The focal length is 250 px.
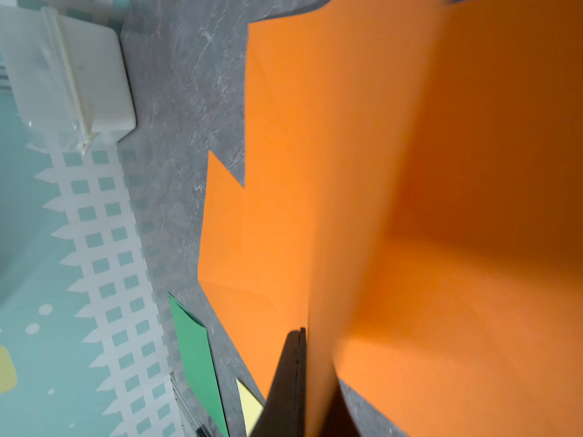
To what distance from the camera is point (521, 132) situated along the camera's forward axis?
0.250 feet

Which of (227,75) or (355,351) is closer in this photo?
(355,351)

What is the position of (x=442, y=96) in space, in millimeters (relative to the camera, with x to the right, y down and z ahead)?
(58, -43, 90)

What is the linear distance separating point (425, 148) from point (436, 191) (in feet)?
0.06

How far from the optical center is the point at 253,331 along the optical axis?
256mm

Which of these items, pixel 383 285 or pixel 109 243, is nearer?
pixel 383 285

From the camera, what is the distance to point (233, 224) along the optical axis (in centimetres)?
23.7

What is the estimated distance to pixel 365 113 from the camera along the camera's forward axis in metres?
0.11

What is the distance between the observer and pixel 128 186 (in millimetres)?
603

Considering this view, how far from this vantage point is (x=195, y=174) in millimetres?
282

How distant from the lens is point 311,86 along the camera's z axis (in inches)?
5.21

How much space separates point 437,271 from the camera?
107 mm

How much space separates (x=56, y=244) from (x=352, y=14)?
737mm

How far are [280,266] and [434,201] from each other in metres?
0.12

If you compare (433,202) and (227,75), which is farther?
(227,75)

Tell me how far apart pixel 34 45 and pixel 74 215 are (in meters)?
0.37

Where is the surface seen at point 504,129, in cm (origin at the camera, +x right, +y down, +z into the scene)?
(7.2, -2.8, 7.9)

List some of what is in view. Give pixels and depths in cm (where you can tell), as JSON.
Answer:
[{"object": "dark green paper", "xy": [195, 351], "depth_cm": 44.3}, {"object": "top orange sheet", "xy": [393, 170]}, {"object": "white plastic case", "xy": [67, 71], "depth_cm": 34.2}]
